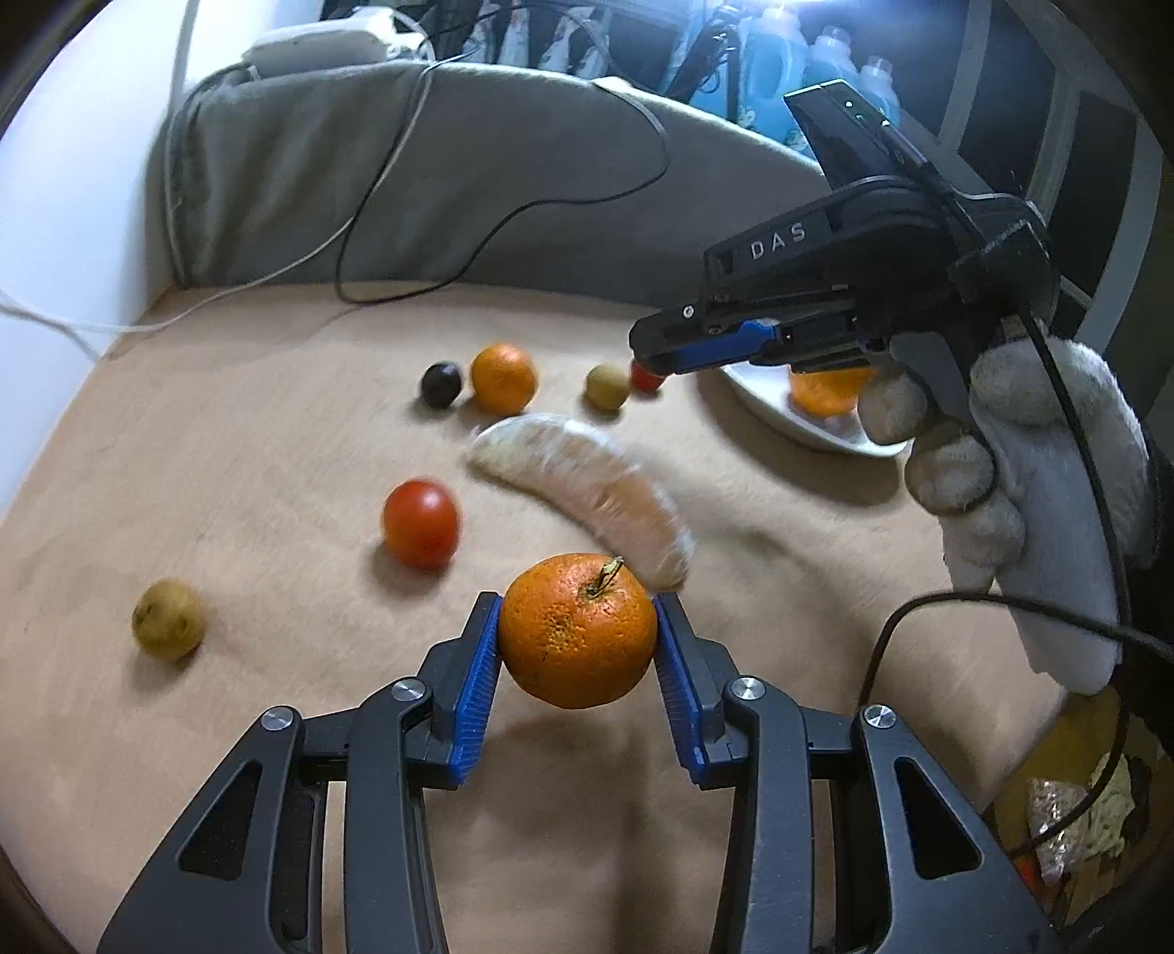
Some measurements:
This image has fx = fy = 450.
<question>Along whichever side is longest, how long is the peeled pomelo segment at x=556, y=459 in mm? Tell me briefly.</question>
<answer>Around 99 mm, longest side.</answer>
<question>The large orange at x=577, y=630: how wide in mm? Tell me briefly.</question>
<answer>38 mm</answer>
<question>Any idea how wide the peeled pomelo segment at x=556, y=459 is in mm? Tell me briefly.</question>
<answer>Something like 35 mm.</answer>
